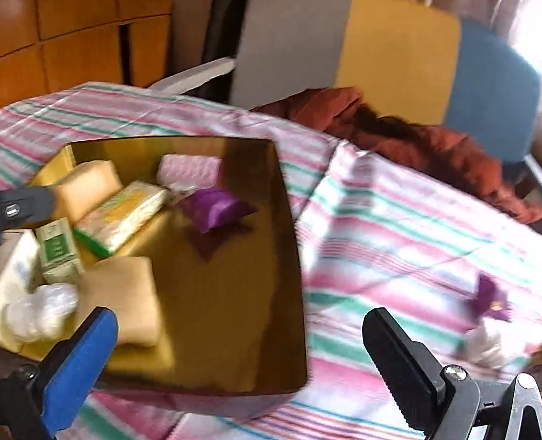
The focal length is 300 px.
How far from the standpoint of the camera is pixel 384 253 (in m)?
0.30

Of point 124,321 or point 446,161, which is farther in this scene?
point 446,161

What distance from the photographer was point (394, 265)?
28.6cm

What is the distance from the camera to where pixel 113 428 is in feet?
0.45

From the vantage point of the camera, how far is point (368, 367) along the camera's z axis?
0.20 metres

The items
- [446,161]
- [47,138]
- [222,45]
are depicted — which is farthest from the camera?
[222,45]

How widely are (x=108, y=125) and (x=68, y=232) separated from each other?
1.087 ft

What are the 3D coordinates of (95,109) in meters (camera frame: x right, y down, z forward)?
(-0.372, -0.241, 0.521)

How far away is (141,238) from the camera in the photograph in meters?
0.27

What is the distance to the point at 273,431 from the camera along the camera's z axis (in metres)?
0.16

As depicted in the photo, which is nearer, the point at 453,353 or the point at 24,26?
the point at 453,353

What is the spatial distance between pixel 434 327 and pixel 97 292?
0.932 feet

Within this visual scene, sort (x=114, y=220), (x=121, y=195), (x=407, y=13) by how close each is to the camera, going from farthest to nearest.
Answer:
(x=407, y=13), (x=121, y=195), (x=114, y=220)

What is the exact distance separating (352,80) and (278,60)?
0.864 ft

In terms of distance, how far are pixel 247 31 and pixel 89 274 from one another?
3.386 feet

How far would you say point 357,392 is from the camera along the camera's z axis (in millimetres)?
184

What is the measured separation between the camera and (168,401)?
5.50 inches

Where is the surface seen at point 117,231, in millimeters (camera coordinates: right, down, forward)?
(-142, 11, 248)

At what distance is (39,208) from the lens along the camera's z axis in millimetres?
119

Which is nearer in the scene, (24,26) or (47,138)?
(47,138)

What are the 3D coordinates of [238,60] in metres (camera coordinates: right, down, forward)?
(-0.107, -0.590, 0.974)

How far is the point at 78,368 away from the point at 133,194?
24.8cm

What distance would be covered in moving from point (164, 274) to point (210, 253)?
48 mm
